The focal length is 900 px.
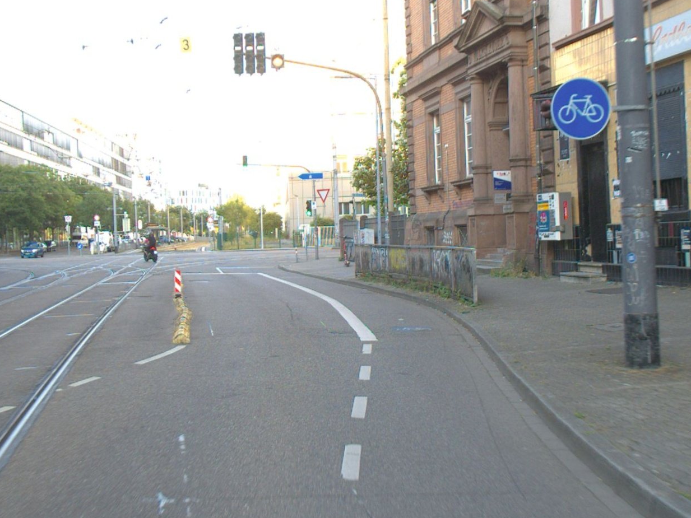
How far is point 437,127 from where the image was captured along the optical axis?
30.6 m

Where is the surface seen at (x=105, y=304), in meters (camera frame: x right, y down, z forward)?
(-5.82, 1.06, 21.72)

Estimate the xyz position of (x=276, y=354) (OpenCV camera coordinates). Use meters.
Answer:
(-0.92, 1.20, 11.91)

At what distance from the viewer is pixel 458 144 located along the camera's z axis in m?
27.7

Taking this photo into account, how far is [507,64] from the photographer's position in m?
22.5

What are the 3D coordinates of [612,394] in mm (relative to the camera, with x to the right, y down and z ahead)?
(2357, 1142, 8153)

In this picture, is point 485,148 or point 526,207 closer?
point 526,207

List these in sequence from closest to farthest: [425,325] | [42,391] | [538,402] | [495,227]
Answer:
[538,402] < [42,391] < [425,325] < [495,227]

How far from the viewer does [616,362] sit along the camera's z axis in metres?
9.82

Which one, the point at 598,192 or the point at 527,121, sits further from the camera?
the point at 527,121

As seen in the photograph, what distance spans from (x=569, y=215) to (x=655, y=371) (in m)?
11.5

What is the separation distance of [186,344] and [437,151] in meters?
19.0

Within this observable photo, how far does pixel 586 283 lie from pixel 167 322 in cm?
872

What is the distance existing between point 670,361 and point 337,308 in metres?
9.91

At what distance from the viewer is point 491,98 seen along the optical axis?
980 inches

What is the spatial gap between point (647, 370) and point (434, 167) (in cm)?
2166

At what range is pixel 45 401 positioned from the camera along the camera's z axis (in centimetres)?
859

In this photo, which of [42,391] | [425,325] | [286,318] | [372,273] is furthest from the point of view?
[372,273]

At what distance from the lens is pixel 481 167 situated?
25.1 metres

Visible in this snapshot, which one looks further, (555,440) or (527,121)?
(527,121)

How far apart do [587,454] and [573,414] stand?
84 centimetres

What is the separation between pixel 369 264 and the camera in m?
27.7

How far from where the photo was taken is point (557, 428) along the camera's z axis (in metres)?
7.60
